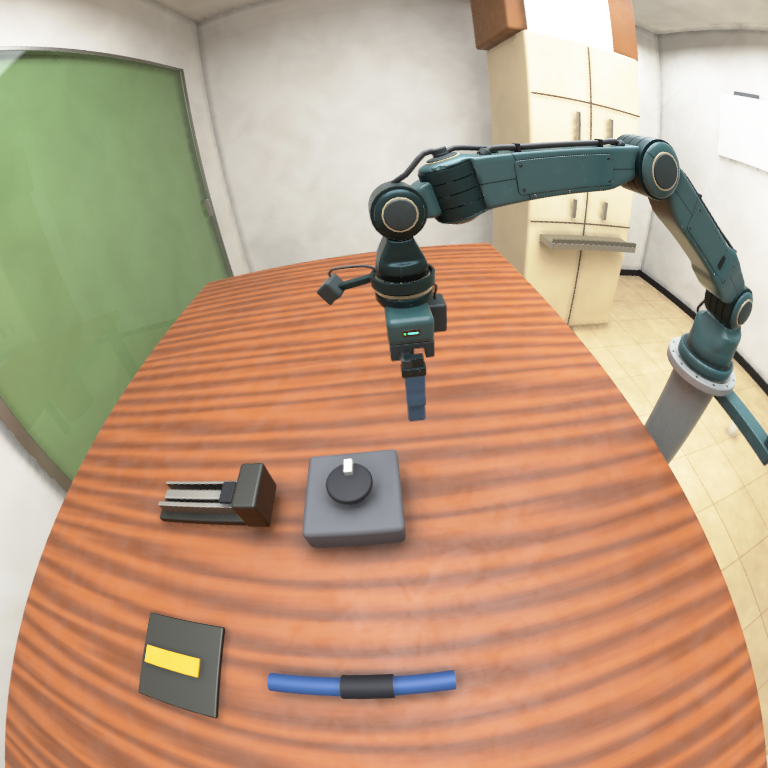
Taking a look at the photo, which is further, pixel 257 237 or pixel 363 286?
pixel 257 237

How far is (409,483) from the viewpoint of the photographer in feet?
1.703

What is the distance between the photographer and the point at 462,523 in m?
0.455

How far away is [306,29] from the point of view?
1.453 meters

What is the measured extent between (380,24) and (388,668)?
10.404 feet

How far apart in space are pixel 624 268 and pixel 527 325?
3.149 meters

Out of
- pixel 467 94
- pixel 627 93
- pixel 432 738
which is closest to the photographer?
pixel 432 738

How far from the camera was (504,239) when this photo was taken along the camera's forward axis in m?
2.134

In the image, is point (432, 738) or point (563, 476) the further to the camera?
point (563, 476)

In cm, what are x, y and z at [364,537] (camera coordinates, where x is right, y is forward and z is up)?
(-2.6, 42.1, -20.4)

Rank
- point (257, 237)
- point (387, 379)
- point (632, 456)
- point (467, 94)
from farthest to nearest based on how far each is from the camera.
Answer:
point (257, 237)
point (467, 94)
point (387, 379)
point (632, 456)

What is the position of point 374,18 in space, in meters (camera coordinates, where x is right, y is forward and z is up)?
(-0.069, 1.430, 2.650)

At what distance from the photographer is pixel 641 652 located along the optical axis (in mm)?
249

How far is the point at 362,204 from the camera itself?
2459 mm

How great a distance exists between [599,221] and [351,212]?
6.084 feet

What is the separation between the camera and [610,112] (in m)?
1.198

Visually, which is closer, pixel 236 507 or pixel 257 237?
pixel 236 507

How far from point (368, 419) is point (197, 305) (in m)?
0.980

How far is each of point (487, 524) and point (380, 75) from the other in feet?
9.186

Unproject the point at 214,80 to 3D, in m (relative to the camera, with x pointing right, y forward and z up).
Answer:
(-1.298, 1.623, 2.324)

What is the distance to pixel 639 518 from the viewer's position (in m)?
0.398

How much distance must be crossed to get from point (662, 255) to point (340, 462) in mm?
3712

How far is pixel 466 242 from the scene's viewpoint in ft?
8.872
